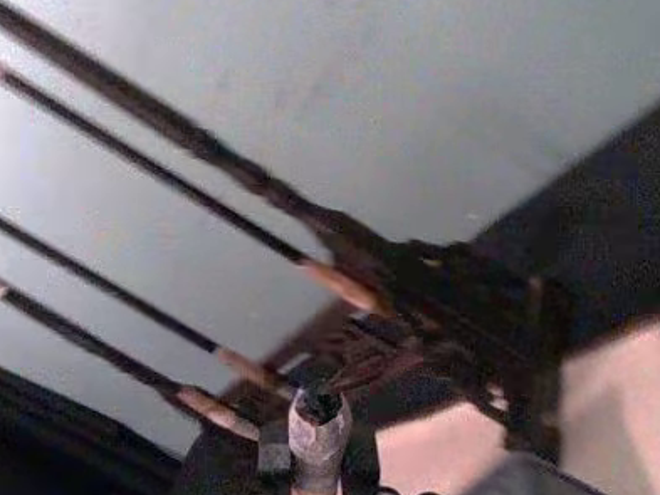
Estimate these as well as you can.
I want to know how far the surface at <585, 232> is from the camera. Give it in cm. I'd say 37.9 centimeters.
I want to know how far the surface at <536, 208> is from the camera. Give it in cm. I'd say 44.6 centimeters.
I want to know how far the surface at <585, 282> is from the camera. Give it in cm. I'd say 35.5 centimeters.
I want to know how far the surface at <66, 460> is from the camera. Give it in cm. I'd say 106.3 centimeters.
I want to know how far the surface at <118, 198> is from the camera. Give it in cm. I'd say 61.5 centimeters.
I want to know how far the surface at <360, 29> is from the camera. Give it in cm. I'd say 40.7 centimeters.
